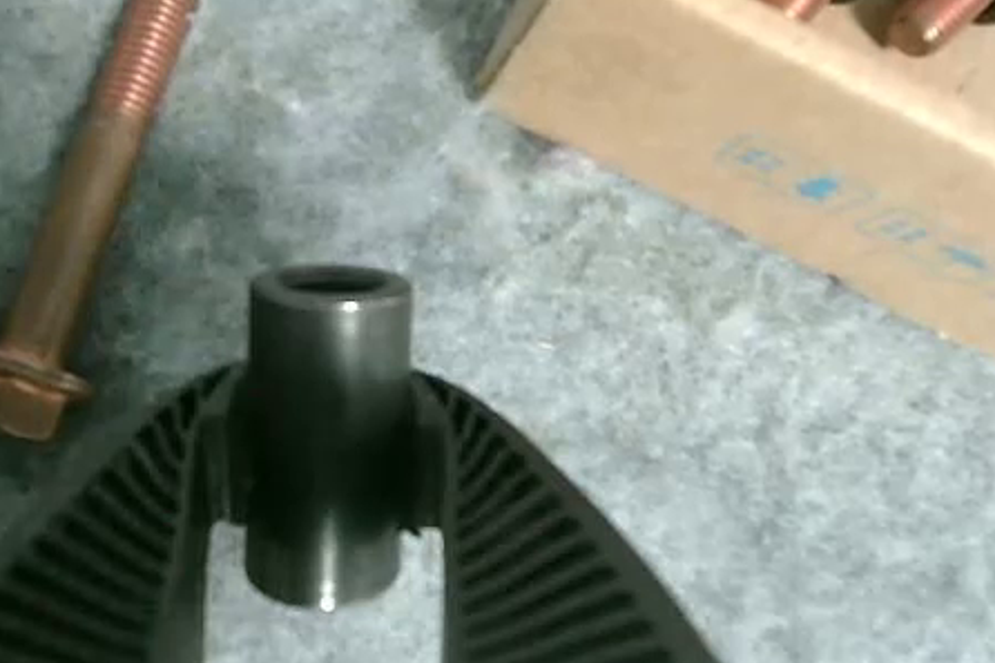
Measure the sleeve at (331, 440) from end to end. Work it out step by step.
Actual span: about 3.9 cm
Opposite edges: (331, 266), (331, 608)
Span in the image = 608 - 266 = 342 px
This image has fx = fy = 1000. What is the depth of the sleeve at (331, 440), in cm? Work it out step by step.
Distance from the camera = focal length * actual span / span in the image = 1000 * 3.9 / 342 = 11.4 cm
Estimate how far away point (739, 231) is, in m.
0.163
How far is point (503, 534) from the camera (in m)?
0.095
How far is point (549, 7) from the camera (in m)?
0.126
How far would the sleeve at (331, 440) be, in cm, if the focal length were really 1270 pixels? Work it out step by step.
Distance from the camera = focal length * actual span / span in the image = 1270 * 3.9 / 342 = 14.5 cm
